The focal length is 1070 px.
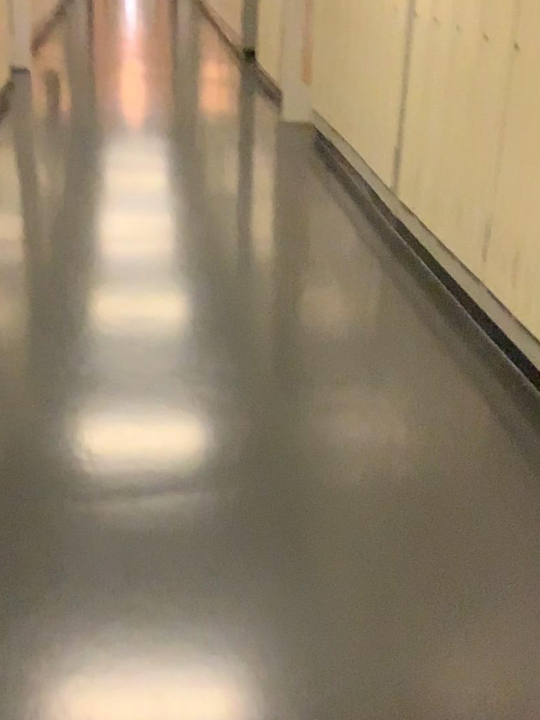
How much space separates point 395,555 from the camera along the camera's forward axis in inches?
97.3

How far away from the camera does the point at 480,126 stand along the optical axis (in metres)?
3.72

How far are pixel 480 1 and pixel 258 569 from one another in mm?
2250

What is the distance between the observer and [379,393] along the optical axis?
334 centimetres

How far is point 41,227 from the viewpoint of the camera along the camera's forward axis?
490cm

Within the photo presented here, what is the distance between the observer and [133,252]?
15.1ft

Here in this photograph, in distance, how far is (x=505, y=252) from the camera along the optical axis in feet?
11.5

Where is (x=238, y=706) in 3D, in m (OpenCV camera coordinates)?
(-0.06, 0.64, 1.95)

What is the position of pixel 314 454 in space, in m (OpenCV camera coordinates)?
(0.12, 0.26, 2.93)

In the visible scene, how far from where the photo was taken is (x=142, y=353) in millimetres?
3557

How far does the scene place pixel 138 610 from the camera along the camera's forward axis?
2.21m

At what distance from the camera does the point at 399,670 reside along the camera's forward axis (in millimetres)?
2075

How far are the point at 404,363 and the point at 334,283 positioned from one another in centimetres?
87

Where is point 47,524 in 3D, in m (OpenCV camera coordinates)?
(-0.54, 0.40, 2.53)
